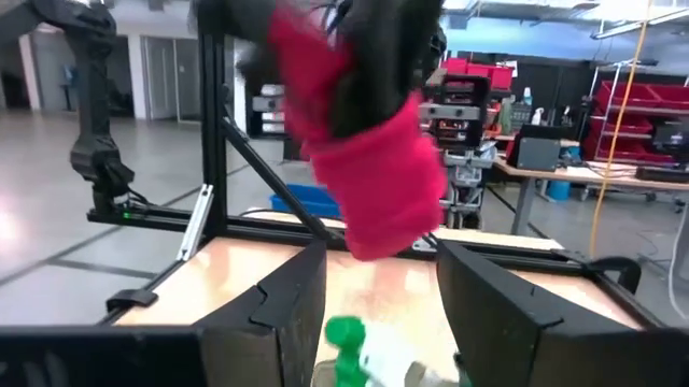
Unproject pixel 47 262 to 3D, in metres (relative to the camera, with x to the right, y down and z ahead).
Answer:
(-1.821, 0.412, 2.097)

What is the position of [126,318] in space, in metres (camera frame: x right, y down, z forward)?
(-0.283, 0.159, 0.443)

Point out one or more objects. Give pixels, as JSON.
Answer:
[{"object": "gloves", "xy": [378, 184]}]

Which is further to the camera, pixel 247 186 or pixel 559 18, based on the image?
pixel 559 18

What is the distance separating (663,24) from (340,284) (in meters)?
5.594

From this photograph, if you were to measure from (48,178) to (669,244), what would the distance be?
6028 mm

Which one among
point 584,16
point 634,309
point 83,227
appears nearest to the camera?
point 634,309

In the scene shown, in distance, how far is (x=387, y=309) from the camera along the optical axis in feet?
1.660

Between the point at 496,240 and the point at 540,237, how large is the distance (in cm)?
259.5

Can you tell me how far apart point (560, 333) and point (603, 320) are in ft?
0.041

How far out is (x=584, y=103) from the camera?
12.764ft

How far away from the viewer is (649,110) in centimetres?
379.4

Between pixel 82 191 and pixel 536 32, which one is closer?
pixel 82 191

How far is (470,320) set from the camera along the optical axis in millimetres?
82

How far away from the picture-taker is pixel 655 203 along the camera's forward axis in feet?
14.182

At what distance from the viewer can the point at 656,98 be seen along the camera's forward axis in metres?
3.853

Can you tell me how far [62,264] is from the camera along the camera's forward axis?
2.083 m

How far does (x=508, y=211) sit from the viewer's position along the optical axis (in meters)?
3.504
